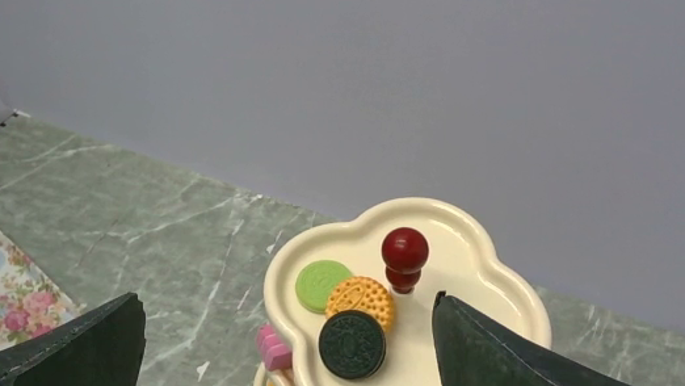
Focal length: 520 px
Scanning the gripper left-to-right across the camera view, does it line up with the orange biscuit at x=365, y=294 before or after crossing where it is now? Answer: after
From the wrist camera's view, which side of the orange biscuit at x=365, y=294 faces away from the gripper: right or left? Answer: right
